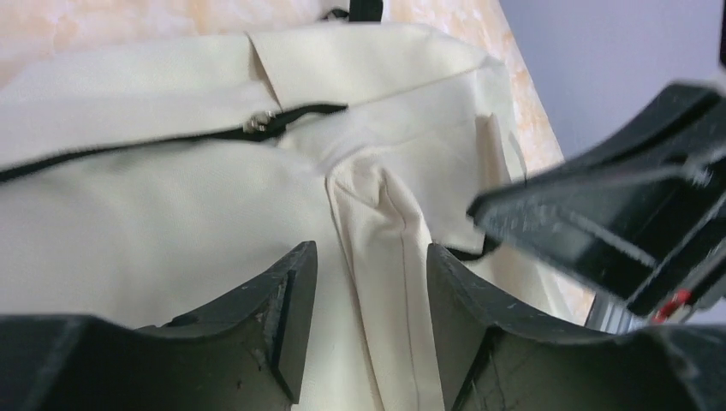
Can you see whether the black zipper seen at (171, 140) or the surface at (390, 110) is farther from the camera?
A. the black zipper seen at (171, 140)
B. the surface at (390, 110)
B

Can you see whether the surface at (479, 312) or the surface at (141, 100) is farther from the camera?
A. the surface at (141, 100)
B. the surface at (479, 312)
A

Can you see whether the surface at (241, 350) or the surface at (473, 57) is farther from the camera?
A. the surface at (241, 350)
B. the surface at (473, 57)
B

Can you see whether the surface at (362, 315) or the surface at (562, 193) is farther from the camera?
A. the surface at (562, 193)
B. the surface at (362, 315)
B

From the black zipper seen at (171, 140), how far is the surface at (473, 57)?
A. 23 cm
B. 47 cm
A

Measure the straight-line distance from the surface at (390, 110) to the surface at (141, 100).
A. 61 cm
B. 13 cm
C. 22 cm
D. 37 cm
B

